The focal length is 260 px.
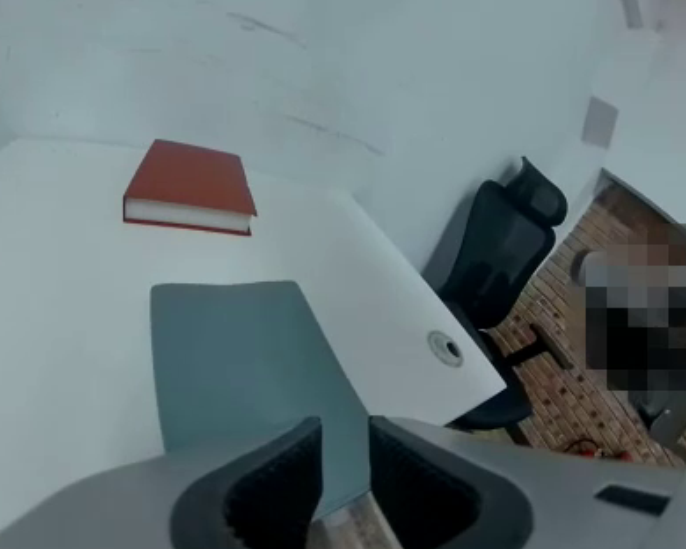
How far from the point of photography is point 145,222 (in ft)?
0.938

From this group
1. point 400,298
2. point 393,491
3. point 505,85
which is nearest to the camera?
point 393,491

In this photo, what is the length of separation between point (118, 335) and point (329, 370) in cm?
19.0

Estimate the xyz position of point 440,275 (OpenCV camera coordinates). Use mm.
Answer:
(461, 1, 1215)

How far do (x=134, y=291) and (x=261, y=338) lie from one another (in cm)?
13.1

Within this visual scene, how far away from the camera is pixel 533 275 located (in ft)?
4.322

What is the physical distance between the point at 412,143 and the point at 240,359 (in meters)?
0.705

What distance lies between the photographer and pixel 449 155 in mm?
766

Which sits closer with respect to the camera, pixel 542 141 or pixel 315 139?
pixel 315 139

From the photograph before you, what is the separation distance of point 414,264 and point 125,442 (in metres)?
1.057

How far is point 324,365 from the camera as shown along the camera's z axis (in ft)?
0.816

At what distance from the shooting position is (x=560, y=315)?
3.876 feet

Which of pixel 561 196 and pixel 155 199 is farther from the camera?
pixel 561 196

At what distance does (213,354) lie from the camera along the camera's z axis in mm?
205

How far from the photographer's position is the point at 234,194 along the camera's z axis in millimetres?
366

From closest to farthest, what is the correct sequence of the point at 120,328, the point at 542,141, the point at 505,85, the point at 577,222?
the point at 120,328, the point at 505,85, the point at 542,141, the point at 577,222

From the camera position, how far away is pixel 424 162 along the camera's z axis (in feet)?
2.465

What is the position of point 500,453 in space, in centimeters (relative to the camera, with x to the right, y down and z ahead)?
(4.6, 5.1, 6.1)

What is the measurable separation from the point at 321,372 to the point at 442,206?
83.4cm

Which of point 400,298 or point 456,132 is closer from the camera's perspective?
point 400,298

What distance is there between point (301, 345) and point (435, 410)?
164 millimetres

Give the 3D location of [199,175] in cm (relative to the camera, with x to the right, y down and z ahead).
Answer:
(-21.8, -15.5, 36.8)

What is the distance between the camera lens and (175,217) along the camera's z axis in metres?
0.302
